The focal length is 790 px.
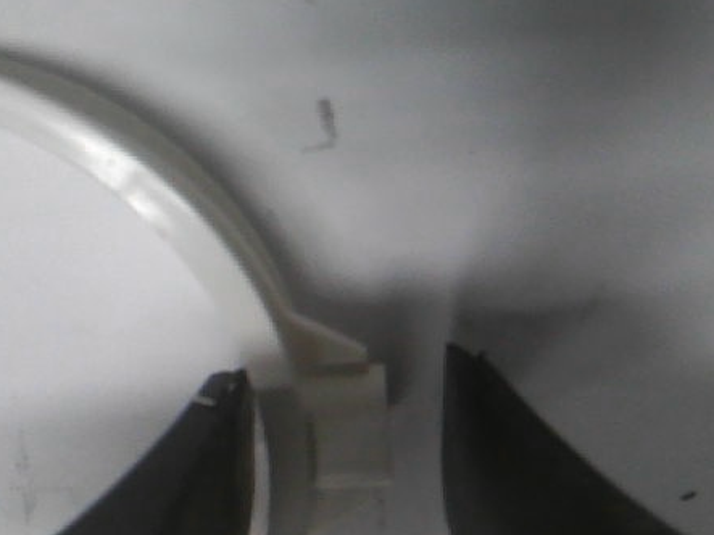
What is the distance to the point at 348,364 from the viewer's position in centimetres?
12.7

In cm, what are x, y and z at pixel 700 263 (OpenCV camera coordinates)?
(5.8, -0.1, 13.6)

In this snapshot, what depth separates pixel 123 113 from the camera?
122 mm

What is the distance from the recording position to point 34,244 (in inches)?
5.21

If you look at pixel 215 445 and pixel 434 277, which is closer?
pixel 215 445

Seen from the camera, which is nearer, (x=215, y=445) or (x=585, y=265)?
(x=215, y=445)

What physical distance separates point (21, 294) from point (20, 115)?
36 mm

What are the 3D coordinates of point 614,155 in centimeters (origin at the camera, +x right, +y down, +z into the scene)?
(4.2, -1.9, 13.1)

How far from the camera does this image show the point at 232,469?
90mm

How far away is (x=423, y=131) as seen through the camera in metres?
0.129

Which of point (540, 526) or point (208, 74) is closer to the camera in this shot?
point (540, 526)

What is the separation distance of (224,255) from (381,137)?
3.4 centimetres

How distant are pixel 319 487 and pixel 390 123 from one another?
0.059 m

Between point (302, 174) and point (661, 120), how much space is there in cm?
5.9

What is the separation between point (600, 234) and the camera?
13.4 centimetres

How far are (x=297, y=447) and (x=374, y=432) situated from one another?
12 mm

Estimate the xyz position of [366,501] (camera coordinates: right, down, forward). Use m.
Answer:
(0.002, 0.040, 0.140)

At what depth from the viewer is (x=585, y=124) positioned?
0.130m

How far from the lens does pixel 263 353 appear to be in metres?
0.119

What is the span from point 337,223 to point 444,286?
0.83 inches

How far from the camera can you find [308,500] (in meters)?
0.126

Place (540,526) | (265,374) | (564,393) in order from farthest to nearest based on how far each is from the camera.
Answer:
(564,393) > (265,374) > (540,526)

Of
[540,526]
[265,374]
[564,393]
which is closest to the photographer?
[540,526]
